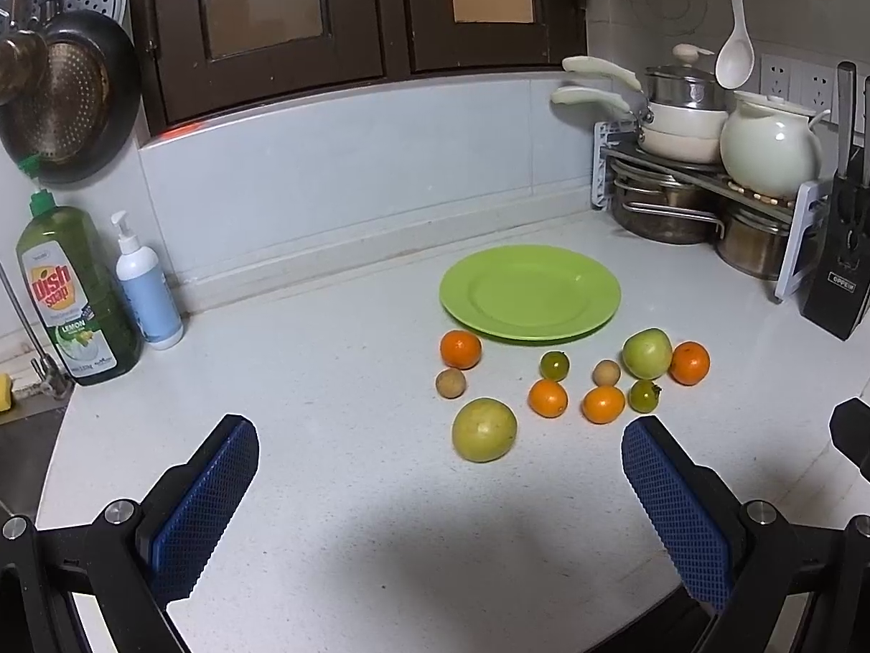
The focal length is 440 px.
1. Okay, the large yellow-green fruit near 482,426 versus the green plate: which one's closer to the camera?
I'd say the large yellow-green fruit.
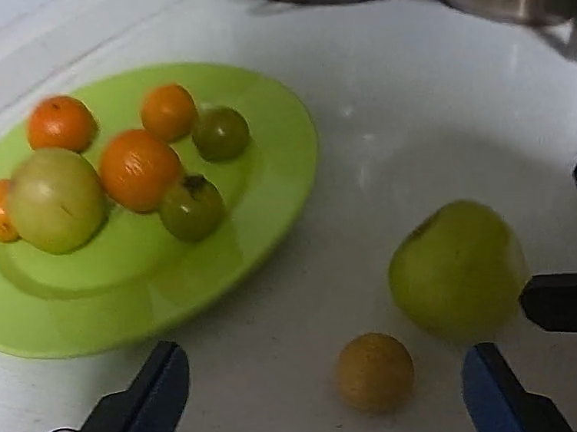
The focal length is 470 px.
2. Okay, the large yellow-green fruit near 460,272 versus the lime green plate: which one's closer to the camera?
I'd say the large yellow-green fruit.
